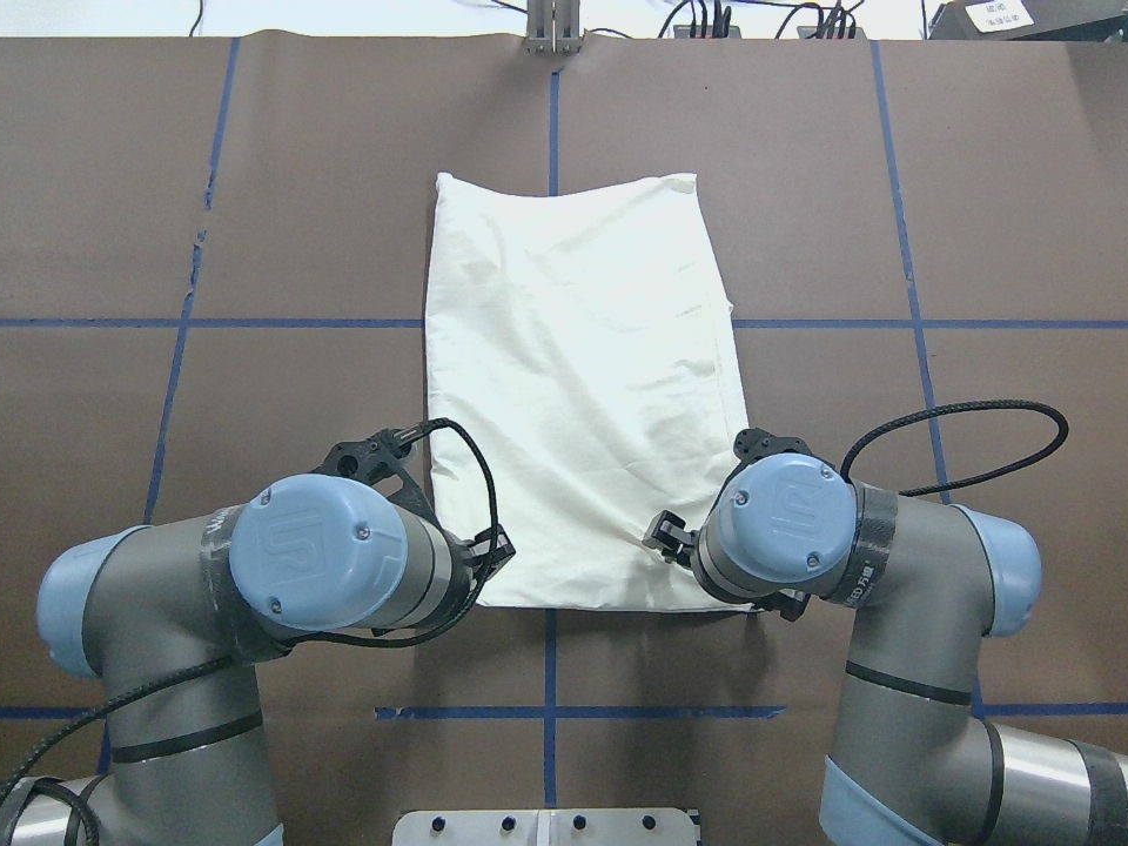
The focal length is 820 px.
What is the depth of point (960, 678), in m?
0.490
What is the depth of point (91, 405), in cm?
86.0
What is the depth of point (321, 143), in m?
0.980
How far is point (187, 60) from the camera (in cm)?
102.4
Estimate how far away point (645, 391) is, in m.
0.863
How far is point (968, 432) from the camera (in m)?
0.860
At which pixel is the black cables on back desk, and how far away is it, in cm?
(703, 14), 113.8 cm
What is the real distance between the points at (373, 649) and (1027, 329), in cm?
76.4
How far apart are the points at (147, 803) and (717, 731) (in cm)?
49.9
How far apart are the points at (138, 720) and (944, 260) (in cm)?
89.1
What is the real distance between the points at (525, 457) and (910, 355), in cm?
43.2
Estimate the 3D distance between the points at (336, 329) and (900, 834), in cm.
69.9
